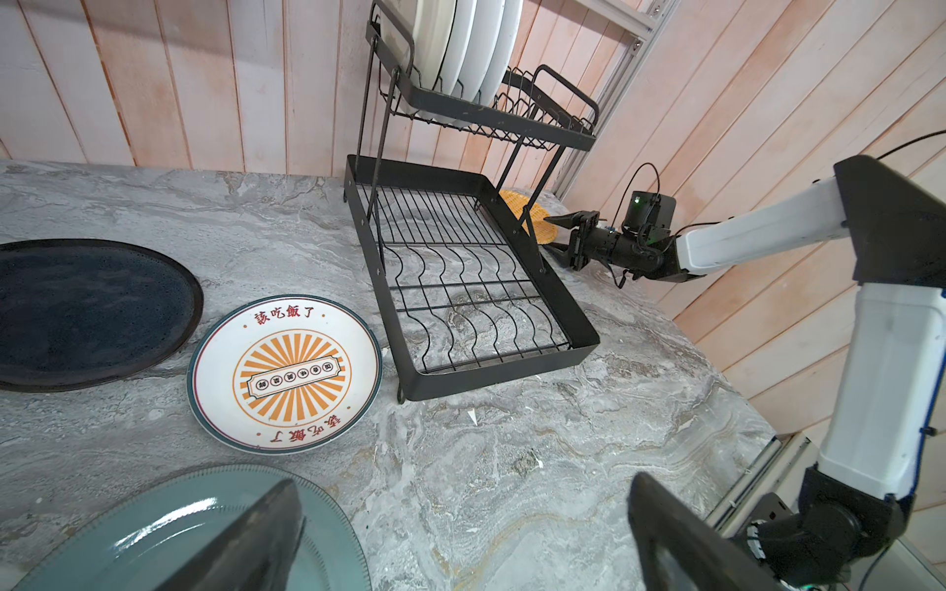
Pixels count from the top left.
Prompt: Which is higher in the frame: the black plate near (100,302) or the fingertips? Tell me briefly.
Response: In the frame, the black plate near (100,302) appears higher than the fingertips.

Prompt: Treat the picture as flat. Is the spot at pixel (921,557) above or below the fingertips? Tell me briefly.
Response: The spot at pixel (921,557) appears below the fingertips in the picture.

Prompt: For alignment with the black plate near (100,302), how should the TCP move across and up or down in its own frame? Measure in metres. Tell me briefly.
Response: Go 0.356 m to the left and 0.057 m down.

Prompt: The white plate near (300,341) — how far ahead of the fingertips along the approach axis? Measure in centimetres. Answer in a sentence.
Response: Moving straight along its axis, the tool tip reaches the level of the white plate near (300,341) after 26.4 cm.

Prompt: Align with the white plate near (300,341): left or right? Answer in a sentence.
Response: To line up with the white plate near (300,341), the gripper must shift left.

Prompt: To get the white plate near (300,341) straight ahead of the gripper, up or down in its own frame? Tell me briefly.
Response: Shift down.

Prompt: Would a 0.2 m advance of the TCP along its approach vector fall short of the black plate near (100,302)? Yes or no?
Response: yes

